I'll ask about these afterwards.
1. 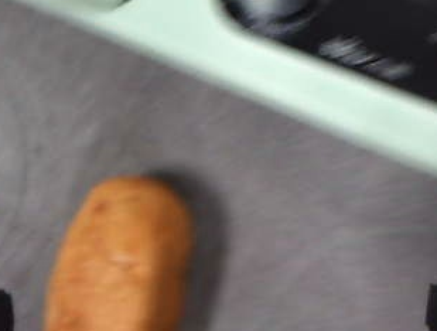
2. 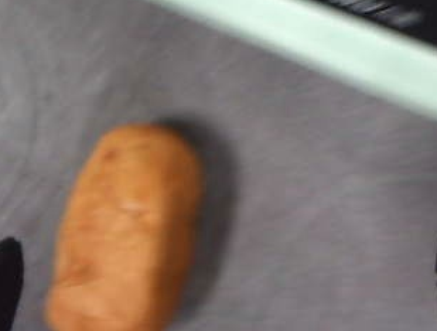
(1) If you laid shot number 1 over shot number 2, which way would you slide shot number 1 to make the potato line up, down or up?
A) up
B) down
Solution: A)
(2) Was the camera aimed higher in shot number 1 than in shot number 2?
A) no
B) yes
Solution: B)
